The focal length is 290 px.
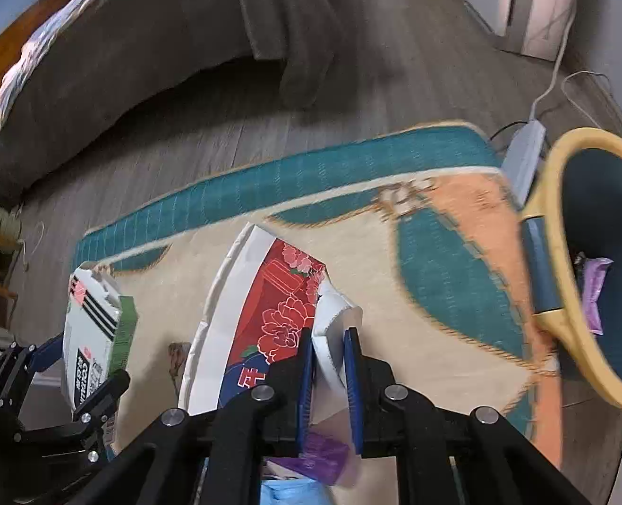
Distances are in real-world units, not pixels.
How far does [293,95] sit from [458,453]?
2.211ft

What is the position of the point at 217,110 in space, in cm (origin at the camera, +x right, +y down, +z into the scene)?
(-25.4, -38.3, 68.8)

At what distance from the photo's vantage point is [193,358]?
0.396 ft

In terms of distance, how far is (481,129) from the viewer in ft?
1.590

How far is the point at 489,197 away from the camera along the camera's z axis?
7.61 inches

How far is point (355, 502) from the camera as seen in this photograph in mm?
148

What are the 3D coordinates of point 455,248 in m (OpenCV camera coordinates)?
(0.102, -0.004, 0.189)

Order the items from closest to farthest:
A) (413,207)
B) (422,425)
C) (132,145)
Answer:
(422,425), (413,207), (132,145)

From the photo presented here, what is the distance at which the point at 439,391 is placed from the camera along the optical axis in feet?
0.529

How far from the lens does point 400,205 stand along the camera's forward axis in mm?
209

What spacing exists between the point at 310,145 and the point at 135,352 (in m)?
0.483

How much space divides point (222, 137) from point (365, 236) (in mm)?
568

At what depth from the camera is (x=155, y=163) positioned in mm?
684

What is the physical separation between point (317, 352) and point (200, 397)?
5.9 cm

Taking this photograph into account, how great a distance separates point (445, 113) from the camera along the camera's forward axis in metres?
0.517

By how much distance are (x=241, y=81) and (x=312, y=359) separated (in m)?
0.835

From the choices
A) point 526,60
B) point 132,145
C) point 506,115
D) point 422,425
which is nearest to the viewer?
point 422,425

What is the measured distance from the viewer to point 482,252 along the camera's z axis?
18.2 cm

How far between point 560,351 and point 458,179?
0.513 feet

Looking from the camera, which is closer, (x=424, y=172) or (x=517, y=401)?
(x=517, y=401)

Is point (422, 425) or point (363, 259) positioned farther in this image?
point (363, 259)

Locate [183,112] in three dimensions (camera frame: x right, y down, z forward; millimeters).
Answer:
(-383, -419, 734)

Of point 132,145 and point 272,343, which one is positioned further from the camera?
point 132,145
